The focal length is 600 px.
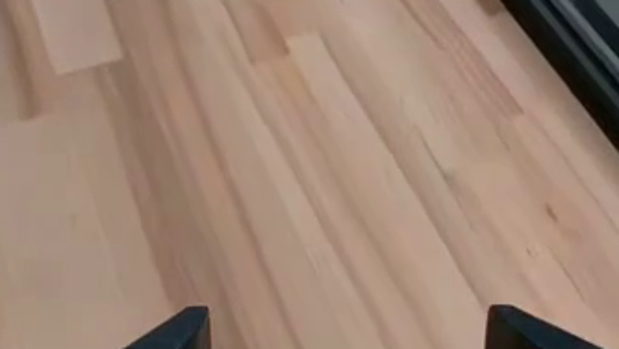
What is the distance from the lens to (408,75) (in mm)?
381

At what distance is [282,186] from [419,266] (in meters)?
0.085

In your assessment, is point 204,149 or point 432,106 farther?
point 432,106

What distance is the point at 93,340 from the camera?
10.78 inches

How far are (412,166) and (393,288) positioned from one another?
0.250 ft

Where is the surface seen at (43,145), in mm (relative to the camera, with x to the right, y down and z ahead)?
(-146, -16, 329)

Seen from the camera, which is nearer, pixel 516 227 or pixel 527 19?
pixel 516 227

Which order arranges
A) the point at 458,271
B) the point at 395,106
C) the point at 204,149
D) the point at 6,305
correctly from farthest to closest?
the point at 395,106, the point at 204,149, the point at 458,271, the point at 6,305

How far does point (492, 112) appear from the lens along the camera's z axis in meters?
0.371

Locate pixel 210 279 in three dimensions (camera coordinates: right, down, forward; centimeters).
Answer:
(-4.9, 5.2, 29.6)

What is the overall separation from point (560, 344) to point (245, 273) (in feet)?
0.739

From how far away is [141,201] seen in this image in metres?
0.316

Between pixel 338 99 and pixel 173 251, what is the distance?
0.444ft

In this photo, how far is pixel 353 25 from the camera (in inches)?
15.70

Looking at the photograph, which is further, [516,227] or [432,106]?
[432,106]

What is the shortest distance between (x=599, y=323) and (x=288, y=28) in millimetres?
250

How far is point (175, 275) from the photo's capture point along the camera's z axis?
295mm

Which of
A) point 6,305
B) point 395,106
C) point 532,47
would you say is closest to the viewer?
point 6,305

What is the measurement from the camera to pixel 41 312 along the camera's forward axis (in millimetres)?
279

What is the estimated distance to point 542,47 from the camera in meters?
0.401

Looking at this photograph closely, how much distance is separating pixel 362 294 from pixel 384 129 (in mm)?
105

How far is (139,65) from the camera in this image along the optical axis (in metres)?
0.364

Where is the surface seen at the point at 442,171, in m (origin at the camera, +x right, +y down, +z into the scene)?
(0.075, -0.001, 0.344)
